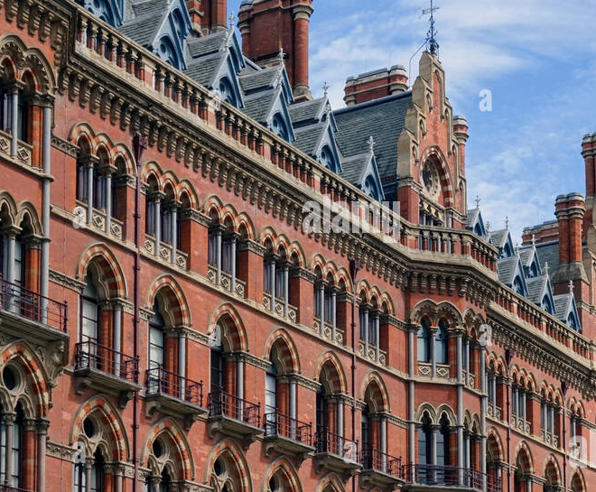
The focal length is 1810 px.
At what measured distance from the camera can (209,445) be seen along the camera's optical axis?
50550 mm

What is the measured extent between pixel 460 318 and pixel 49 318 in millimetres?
24065

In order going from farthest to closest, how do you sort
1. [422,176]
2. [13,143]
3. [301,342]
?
[422,176] → [301,342] → [13,143]

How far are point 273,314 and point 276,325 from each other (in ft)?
1.55

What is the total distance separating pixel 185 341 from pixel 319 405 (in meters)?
8.78

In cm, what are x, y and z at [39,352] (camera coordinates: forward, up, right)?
(4205, -247, -600)

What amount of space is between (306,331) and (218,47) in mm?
9574

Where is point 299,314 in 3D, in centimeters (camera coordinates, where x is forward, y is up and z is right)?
(5648, -215, 4)

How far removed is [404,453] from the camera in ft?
202

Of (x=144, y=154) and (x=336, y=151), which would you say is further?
(x=336, y=151)

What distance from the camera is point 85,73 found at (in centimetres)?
4697

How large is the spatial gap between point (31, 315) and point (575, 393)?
40.5 m

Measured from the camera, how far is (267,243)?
55.4m

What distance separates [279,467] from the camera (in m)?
54.1

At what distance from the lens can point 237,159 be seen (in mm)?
53662

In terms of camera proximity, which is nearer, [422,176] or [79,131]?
[79,131]

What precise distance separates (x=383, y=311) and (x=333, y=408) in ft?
17.7

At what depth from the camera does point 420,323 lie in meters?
63.8

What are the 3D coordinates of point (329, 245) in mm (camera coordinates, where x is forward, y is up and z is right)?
(58967, 29, 1018)

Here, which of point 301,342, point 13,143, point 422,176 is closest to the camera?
point 13,143

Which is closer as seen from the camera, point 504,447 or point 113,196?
point 113,196

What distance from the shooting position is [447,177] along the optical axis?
68885 millimetres

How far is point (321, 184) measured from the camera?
5893 centimetres
